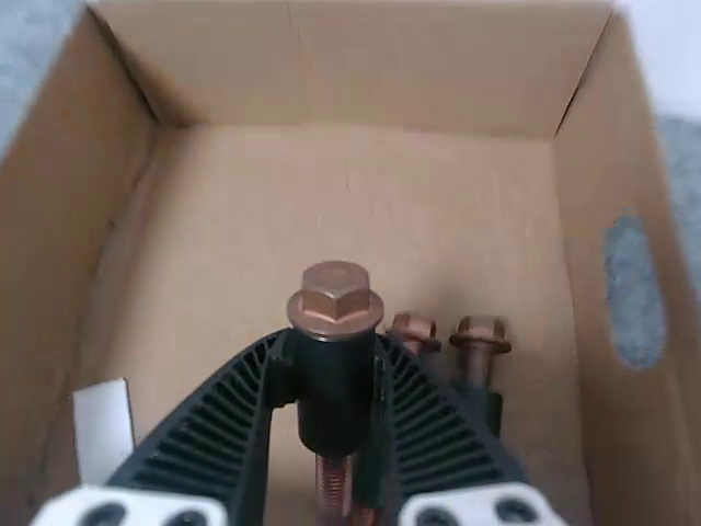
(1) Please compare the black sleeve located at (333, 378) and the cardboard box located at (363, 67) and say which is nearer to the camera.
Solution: The black sleeve.
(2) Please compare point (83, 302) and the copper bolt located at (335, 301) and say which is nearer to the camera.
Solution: The copper bolt located at (335, 301).
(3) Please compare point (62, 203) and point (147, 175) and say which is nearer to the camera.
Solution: Point (62, 203).
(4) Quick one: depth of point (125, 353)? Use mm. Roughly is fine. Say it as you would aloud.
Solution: One hundred ninety millimetres.
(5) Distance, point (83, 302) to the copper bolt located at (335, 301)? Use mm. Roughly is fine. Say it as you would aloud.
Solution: One hundred thirty-one millimetres.
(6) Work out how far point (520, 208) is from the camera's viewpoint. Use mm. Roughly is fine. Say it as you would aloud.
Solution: Two hundred eighteen millimetres.
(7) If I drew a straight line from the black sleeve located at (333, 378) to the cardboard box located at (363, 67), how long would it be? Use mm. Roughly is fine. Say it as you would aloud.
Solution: One hundred forty-eight millimetres.
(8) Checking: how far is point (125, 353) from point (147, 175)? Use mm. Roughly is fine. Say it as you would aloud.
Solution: Eighty-four millimetres.
